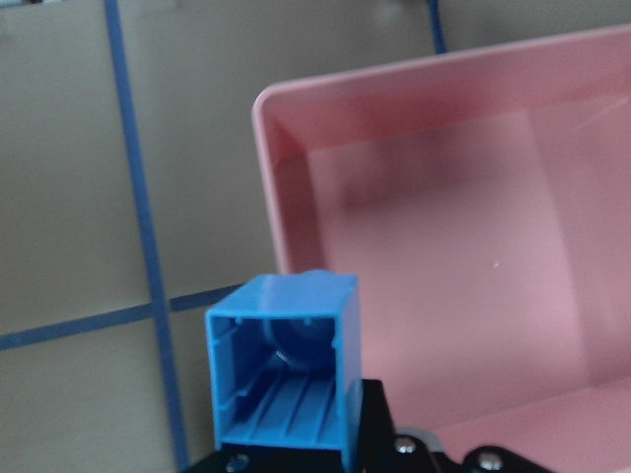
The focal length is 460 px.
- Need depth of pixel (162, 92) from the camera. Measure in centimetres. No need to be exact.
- 35 centimetres
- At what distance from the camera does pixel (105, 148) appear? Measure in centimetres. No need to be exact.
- 34 centimetres
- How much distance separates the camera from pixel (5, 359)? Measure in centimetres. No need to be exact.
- 32 centimetres
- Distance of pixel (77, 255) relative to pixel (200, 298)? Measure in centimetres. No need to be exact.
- 9 centimetres
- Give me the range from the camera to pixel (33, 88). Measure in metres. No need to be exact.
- 0.34 metres
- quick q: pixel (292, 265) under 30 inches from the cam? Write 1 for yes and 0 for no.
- 1
